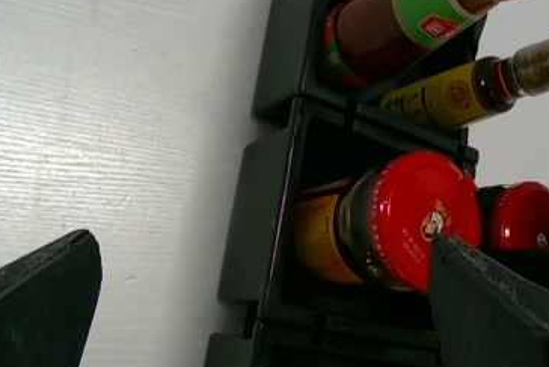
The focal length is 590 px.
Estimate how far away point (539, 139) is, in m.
0.549
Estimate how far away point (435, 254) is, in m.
0.143
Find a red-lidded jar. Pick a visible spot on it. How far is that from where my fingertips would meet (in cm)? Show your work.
Where the fingertips would meet: at (261, 244), depth ≈ 14.9 cm
Red-lidded jar: at (365, 228), depth ≈ 26.9 cm
Ahead = object depth − fingertip depth = 26.9 − 14.9 = 12.0 cm
Right of the fingertips ≈ 4.3 cm
Down from the fingertips ≈ 0.6 cm
Distance = √(ahead² + right² + down²) = √(12.0² + 4.3² + 0.6²) = 12.8 cm
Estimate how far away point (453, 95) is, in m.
0.370
